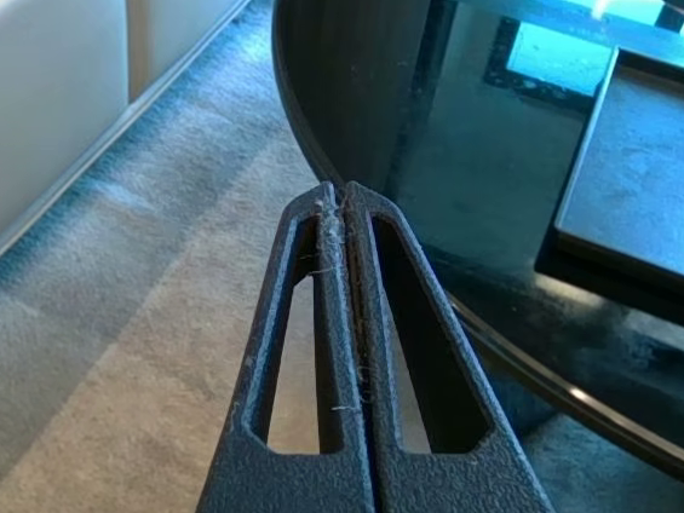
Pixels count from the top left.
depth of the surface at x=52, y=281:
1033 millimetres
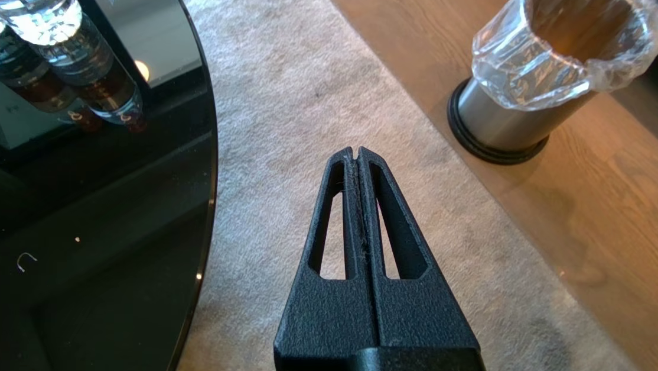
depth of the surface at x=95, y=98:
351 millimetres
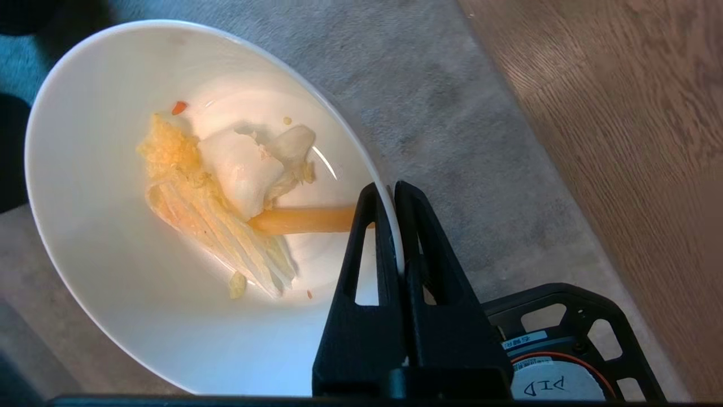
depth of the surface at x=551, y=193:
743 millimetres
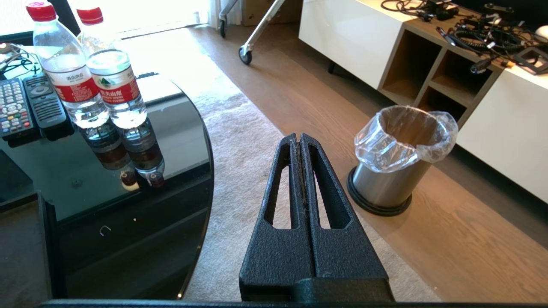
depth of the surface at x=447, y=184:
1055 millimetres
